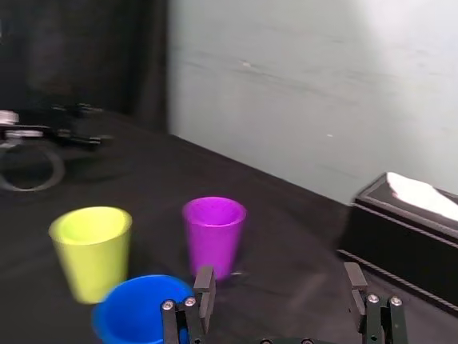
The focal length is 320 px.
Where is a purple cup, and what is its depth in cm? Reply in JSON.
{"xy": [213, 234], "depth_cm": 33.0}
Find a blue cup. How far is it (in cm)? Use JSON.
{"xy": [136, 316], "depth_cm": 25.2}
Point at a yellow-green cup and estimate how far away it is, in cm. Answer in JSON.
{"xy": [89, 249], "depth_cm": 27.7}
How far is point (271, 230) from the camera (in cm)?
47.5
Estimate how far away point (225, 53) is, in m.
0.999
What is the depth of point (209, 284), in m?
0.165
